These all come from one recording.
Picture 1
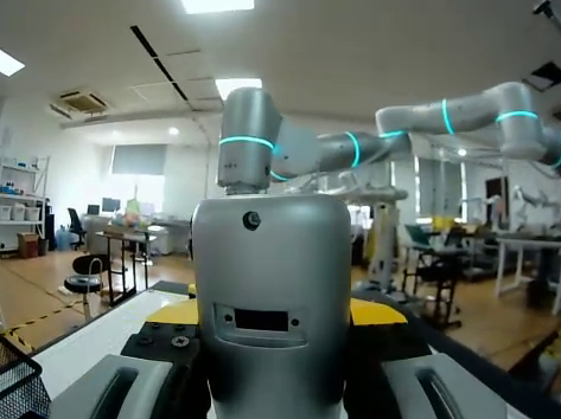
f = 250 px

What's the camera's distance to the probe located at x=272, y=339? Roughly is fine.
7 cm
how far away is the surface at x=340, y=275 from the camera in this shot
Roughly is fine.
7 cm
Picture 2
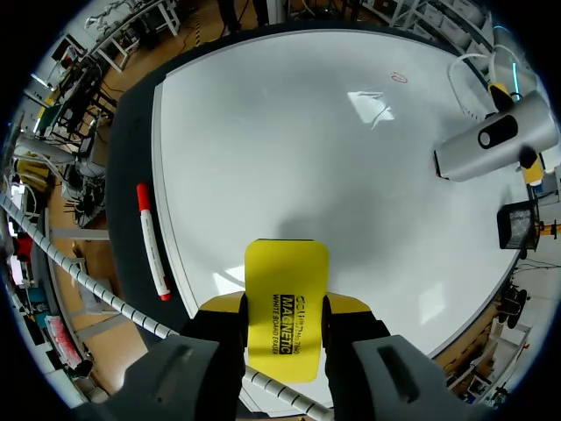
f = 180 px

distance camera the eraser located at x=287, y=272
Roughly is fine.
9 cm
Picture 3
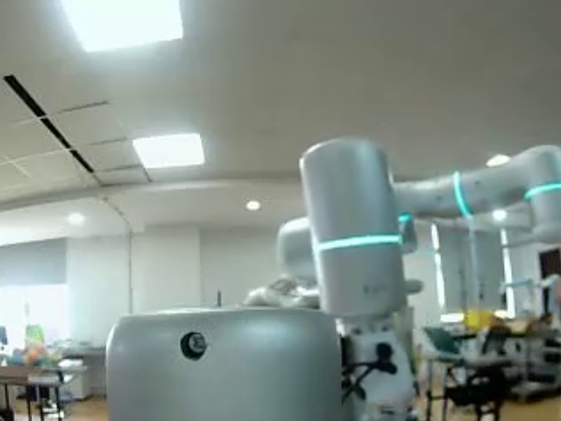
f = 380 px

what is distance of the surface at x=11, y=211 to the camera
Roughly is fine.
366 cm
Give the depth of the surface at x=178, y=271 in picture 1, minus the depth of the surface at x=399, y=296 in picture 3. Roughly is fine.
338 cm
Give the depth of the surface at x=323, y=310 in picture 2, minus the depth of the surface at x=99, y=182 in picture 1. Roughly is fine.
-456 cm
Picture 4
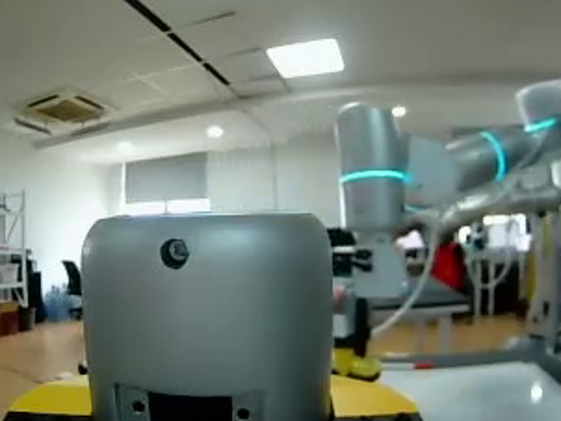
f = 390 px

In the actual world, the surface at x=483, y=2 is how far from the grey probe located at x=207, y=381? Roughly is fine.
320 cm
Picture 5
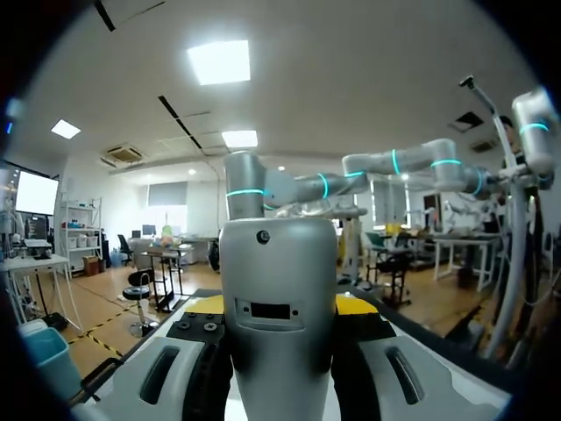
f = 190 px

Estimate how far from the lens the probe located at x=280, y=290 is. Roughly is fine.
6 cm
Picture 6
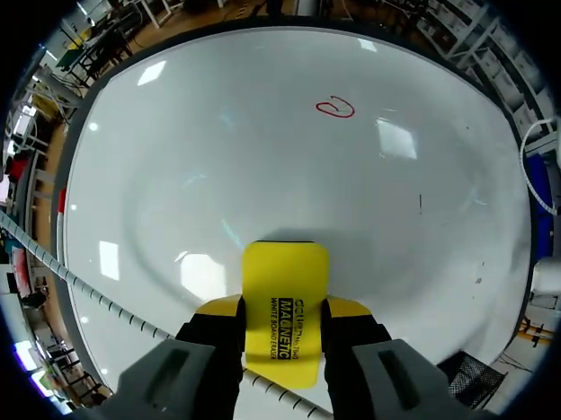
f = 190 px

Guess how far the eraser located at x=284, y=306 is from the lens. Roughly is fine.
9 cm
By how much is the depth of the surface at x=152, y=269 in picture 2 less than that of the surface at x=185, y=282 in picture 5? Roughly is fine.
285 cm
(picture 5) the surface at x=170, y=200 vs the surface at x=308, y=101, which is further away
The surface at x=170, y=200
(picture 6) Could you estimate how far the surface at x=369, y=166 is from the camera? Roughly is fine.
13 cm
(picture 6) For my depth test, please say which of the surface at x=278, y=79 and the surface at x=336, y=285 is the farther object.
The surface at x=278, y=79
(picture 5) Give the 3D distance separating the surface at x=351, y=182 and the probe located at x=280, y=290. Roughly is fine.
71 cm
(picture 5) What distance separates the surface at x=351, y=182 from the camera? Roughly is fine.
71 cm
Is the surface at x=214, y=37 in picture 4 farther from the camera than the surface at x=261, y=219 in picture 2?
Yes
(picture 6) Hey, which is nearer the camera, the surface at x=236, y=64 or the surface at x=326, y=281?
The surface at x=326, y=281
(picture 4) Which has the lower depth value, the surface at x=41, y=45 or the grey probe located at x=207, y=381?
The grey probe located at x=207, y=381
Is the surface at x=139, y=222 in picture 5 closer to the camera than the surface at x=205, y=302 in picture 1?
No
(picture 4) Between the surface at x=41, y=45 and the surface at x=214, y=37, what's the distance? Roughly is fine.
140 cm
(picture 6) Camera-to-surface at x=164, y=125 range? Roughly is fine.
15 cm
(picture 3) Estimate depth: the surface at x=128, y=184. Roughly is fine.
395 cm
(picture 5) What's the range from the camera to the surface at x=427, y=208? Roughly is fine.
417 cm
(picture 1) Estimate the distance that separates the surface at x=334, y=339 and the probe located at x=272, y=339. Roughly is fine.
2 cm
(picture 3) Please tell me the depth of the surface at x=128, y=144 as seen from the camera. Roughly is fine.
317 cm
